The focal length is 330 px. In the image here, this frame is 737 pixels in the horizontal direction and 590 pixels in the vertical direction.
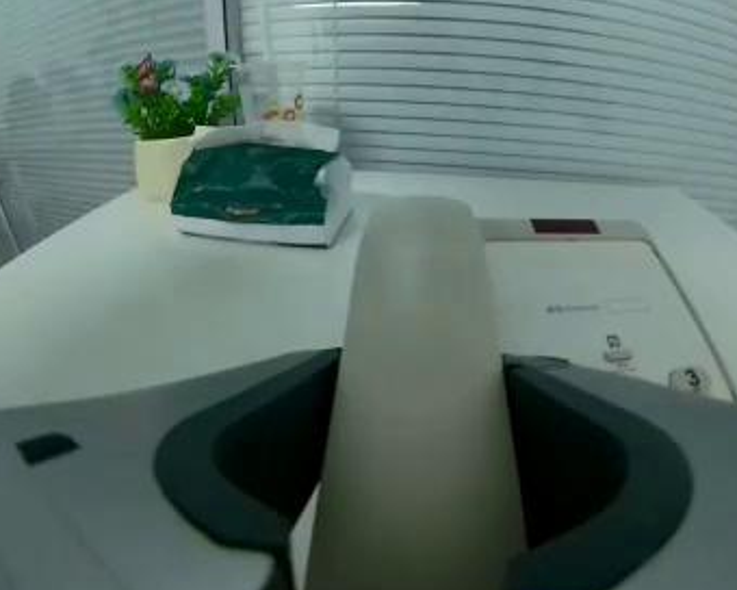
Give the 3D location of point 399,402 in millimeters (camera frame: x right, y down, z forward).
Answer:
(8, 30, 93)

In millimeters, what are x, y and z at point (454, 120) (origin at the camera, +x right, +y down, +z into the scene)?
(114, -232, 384)

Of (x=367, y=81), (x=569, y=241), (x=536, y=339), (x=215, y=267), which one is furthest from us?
(x=367, y=81)

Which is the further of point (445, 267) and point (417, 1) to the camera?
point (417, 1)

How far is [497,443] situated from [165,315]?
0.224 meters

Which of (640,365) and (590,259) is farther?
(590,259)

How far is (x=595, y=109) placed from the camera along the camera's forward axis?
0.325 m

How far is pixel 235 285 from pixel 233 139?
0.142m

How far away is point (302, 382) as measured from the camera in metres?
0.086

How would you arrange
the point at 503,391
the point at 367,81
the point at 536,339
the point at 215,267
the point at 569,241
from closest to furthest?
the point at 503,391 → the point at 536,339 → the point at 569,241 → the point at 215,267 → the point at 367,81

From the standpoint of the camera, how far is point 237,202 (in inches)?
11.07

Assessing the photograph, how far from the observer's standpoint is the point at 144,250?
0.939 ft

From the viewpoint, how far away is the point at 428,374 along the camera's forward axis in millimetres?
97

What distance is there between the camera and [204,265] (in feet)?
0.884

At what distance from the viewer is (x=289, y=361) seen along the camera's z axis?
0.318 feet

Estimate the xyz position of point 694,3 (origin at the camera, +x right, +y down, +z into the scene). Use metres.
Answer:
(0.437, -0.355, 0.184)

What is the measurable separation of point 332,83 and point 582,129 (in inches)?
14.26

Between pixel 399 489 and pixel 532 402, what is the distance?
4.0 cm

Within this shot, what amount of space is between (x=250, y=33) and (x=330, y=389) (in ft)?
1.625

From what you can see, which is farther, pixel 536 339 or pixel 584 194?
pixel 584 194

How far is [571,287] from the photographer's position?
0.136 m

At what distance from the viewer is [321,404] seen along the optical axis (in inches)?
3.79

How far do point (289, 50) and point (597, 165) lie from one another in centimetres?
48.1
